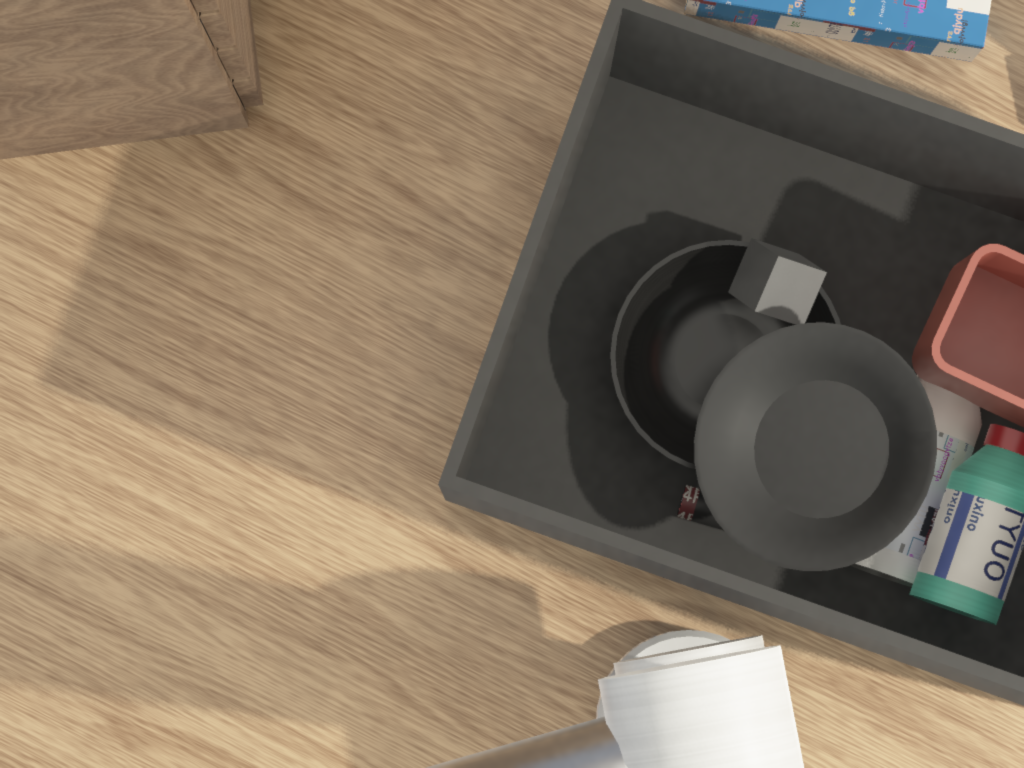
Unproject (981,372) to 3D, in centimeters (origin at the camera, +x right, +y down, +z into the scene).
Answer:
(29.2, -0.7, 188.8)

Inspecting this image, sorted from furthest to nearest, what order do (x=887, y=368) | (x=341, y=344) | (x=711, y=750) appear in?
(x=341, y=344), (x=887, y=368), (x=711, y=750)

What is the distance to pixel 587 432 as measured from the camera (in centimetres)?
193.1

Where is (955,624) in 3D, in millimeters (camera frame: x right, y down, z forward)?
(281, 153, 1922)

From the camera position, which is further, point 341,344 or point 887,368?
point 341,344

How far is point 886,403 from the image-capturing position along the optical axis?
182.2cm

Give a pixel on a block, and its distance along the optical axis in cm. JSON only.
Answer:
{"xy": [777, 282], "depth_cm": 185.7}

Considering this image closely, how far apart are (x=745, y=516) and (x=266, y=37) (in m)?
0.44

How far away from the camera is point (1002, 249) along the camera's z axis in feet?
5.94

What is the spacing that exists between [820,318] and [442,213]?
9.89 inches

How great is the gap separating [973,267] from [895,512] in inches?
6.05

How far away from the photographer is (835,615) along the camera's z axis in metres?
1.71

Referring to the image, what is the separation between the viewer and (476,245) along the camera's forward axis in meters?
1.94

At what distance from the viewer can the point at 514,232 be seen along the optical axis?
1.94 metres

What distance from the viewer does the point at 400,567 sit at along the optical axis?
192.7 cm

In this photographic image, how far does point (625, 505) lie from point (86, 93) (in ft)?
1.43

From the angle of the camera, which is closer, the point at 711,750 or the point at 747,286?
the point at 711,750

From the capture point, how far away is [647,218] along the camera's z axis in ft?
6.37
